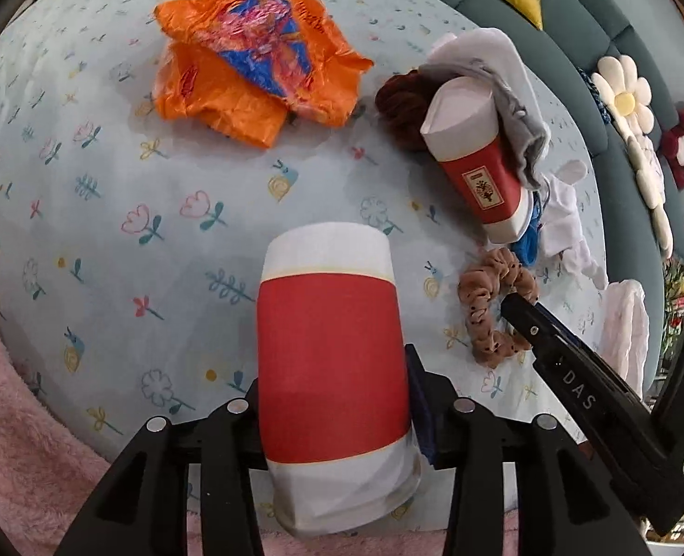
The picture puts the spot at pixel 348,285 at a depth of 8 cm.
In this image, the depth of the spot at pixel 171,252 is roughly 11 cm.
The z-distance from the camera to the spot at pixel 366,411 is 7 cm.
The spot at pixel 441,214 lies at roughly 16 cm from the camera.
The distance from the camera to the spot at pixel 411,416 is 9 cm.
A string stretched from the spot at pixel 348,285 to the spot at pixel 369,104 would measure 14 cm.
